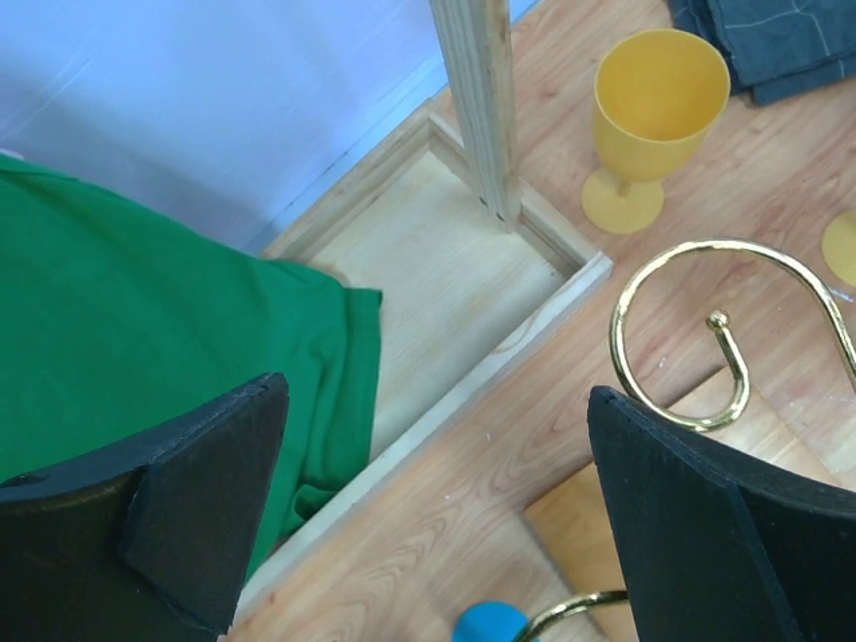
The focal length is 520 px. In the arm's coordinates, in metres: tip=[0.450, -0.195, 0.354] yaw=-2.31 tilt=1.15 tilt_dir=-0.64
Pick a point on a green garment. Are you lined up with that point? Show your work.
Green garment: at (135, 320)
Going straight down, the gripper lands at: (517, 443)
Offset right in the image ≈ -0.225 m
Offset up in the image ≈ 0.064 m
Image right, in the arm's axes = (cos(yaw), sin(yaw)) = (cos(-2.31), sin(-2.31)) = (-0.674, -0.739)
Image up, in the arm's axes = (-sin(yaw), cos(yaw)) = (0.739, -0.674)
Move = offset right × image right + offset up × image up = -0.225 × (-0.674, -0.739) + 0.064 × (0.739, -0.674) = (0.199, 0.123) m
Goal = tip + move = (0.450, -0.195) + (0.199, 0.123) = (0.649, -0.072) m
Length of the move = √(0.199² + 0.123²) = 0.234 m
Lined up (within 0.02 m)? 0.234 ≥ 0.02, so no
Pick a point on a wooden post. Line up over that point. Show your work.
Wooden post: at (474, 27)
Going straight down, the gripper lands at: (517, 443)
Offset right in the image ≈ 0.002 m
Offset up in the image ≈ 0.191 m
Image right, in the arm's axes = (cos(yaw), sin(yaw)) = (cos(-2.31), sin(-2.31)) = (-0.674, -0.739)
Image up, in the arm's axes = (-sin(yaw), cos(yaw)) = (0.739, -0.674)
Move = offset right × image right + offset up × image up = 0.002 × (-0.674, -0.739) + 0.191 × (0.739, -0.674) = (0.140, -0.130) m
Goal = tip + move = (0.450, -0.195) + (0.140, -0.130) = (0.590, -0.325) m
Length of the move = √(0.140² + (-0.130)²) = 0.191 m
Lined up already (within 0.02 m)? 0.191 ≥ 0.02, so no
